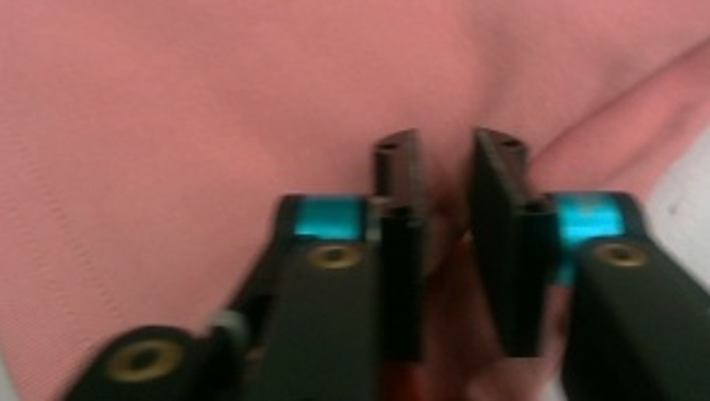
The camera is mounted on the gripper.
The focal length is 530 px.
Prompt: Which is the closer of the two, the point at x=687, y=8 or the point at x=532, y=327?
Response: point at x=532, y=327

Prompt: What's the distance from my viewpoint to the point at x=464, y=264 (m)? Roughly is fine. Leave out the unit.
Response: 0.10

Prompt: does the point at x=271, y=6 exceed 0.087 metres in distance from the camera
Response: Yes.

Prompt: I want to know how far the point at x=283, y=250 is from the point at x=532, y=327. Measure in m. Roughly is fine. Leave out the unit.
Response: 0.04

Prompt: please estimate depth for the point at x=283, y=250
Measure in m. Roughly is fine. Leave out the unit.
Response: 0.08

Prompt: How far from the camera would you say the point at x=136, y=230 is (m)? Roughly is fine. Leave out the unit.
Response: 0.11

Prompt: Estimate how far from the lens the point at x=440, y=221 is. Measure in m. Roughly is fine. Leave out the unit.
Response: 0.10

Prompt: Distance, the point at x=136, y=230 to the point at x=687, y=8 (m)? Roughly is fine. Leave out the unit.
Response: 0.13

